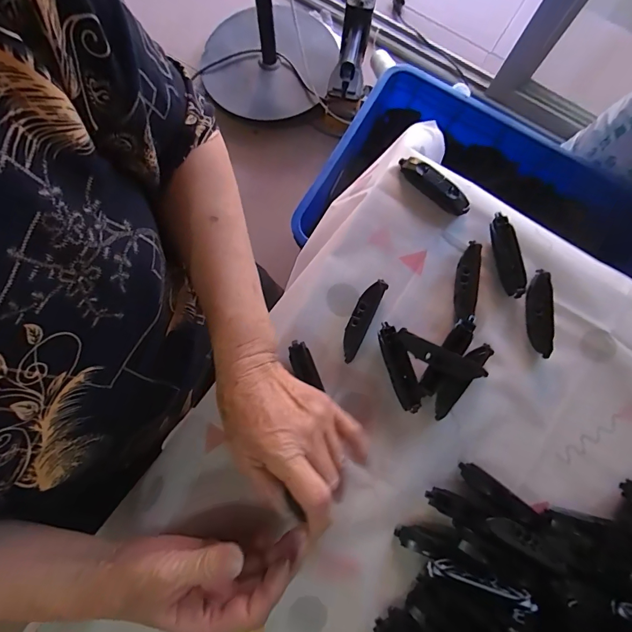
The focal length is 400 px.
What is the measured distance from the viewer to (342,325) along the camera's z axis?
38.0 cm

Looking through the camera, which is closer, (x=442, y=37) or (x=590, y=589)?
(x=590, y=589)

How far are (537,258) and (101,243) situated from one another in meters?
0.38

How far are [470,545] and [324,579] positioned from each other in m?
0.12

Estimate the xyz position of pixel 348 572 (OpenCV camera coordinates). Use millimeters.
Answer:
(27, 216, 339)

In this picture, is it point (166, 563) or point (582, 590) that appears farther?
point (582, 590)

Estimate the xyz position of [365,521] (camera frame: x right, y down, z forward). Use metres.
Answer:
(0.043, 0.178, 0.347)

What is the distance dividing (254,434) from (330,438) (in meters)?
0.06

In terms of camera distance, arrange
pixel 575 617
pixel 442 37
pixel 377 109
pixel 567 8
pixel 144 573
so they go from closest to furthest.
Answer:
pixel 144 573 → pixel 575 617 → pixel 377 109 → pixel 567 8 → pixel 442 37

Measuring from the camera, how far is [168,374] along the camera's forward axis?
36.4 cm

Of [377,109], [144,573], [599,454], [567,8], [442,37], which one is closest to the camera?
[144,573]

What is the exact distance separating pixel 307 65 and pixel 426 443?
39.49 inches

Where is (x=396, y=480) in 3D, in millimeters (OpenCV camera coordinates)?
(71, 146, 356)

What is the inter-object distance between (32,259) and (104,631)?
323mm

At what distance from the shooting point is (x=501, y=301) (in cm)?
38.4

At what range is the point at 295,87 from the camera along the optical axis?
1018 millimetres

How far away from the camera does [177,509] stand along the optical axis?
347 mm

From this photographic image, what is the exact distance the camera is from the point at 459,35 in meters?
1.11

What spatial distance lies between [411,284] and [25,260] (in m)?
0.30

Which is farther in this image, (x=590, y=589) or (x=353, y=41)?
(x=353, y=41)

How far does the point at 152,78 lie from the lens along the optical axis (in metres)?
0.26

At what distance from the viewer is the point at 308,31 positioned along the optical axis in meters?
1.05

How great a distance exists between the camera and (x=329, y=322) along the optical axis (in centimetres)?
38.1
